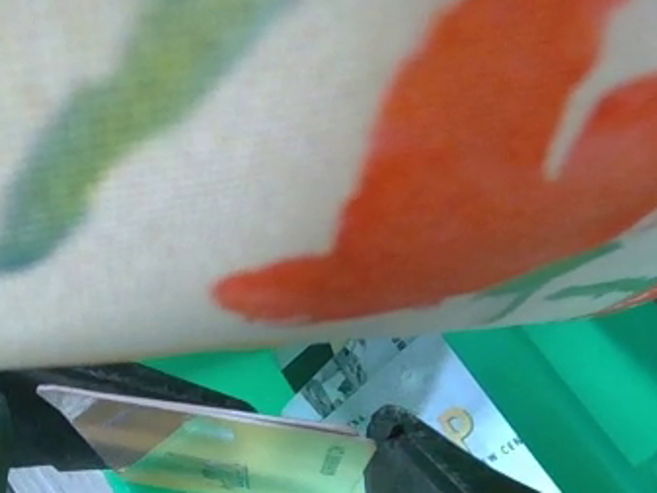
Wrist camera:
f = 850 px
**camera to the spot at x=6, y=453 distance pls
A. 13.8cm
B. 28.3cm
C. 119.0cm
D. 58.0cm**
A

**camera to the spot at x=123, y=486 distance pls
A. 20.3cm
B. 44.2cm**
A

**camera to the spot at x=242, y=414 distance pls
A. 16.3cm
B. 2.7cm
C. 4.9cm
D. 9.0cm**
A

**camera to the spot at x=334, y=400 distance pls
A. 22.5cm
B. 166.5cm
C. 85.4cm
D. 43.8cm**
A

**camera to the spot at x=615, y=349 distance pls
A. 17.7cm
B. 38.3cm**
A

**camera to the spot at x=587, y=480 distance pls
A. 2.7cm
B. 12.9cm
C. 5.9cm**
B

